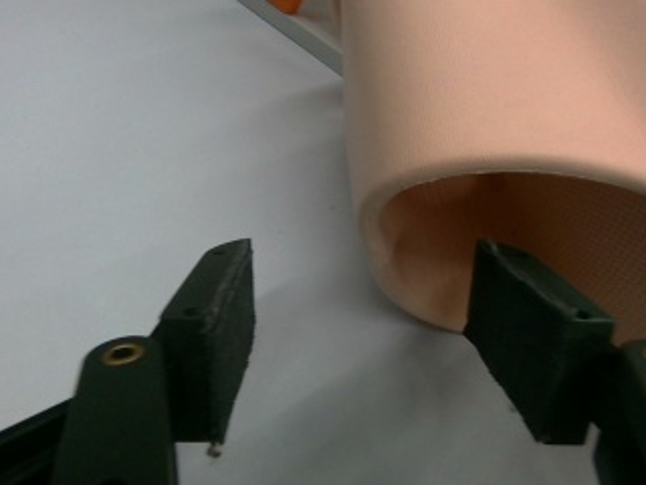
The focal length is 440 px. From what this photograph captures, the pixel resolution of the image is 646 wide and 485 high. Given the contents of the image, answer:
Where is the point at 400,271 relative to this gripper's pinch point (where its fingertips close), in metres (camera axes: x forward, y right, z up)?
(0.008, 0.011, -0.001)

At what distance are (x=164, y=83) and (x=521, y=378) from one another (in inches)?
8.73

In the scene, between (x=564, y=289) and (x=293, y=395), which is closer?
(x=564, y=289)

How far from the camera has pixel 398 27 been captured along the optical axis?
0.322 ft

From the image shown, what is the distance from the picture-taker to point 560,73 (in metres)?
0.08

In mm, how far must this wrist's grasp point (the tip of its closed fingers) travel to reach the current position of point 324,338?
34

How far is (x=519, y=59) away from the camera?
0.280 feet

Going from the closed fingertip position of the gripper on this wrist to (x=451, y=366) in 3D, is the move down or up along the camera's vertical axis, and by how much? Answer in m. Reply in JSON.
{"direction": "down", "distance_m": 0.030}

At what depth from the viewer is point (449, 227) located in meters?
0.15

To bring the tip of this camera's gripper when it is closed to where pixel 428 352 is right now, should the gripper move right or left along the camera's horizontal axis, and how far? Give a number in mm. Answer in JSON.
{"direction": "right", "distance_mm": 23}

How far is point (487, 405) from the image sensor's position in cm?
12.6

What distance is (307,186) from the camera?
18.4 cm

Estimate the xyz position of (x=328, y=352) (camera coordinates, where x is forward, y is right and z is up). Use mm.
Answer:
(134, 2, -34)

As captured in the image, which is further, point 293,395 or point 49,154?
point 49,154

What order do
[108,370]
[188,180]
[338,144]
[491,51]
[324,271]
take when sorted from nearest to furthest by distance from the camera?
[108,370] < [491,51] < [324,271] < [188,180] < [338,144]

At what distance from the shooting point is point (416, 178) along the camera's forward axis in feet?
0.27

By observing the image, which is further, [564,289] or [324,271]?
[324,271]

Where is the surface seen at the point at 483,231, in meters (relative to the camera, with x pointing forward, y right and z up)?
(0.156, 0.057, 0.004)

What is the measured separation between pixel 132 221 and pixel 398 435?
0.12 meters

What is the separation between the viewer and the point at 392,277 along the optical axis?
11.8cm

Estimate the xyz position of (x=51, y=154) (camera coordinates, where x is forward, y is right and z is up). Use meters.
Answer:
(0.188, -0.117, 0.038)

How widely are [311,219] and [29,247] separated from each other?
0.332 ft

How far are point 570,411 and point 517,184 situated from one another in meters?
0.10

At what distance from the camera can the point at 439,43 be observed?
0.298ft

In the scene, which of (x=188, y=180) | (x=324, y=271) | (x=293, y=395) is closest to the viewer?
(x=293, y=395)

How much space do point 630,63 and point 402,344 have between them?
92mm

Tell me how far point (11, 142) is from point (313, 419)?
0.18 meters
